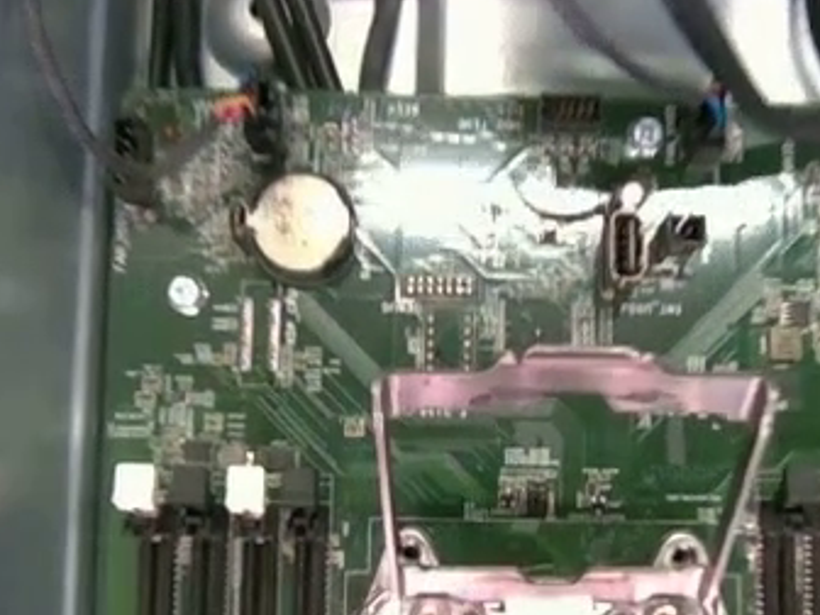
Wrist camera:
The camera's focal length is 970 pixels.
Prompt: Let's figure out how wide the round shiny coin battery at x=298, y=220 is. (Unit: cm)
Response: About 2.2 cm.

Prompt: Quick one: depth of the round shiny coin battery at x=298, y=220, in cm?
Response: About 19.5 cm.

